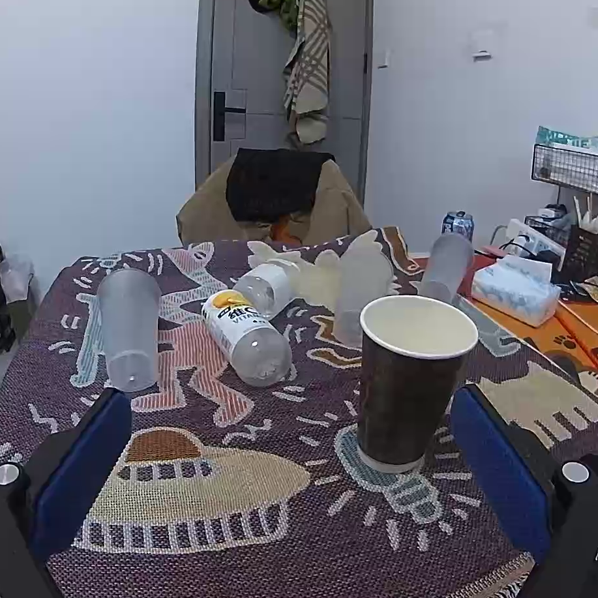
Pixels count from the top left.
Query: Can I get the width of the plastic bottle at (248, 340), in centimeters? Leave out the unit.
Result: 6
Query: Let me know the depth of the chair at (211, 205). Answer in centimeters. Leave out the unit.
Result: 124
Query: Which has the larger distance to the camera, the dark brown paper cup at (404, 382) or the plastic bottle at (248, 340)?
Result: plastic bottle
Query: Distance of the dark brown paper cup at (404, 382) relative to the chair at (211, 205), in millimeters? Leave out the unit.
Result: 1075
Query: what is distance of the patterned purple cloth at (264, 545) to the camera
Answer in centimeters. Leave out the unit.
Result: 24
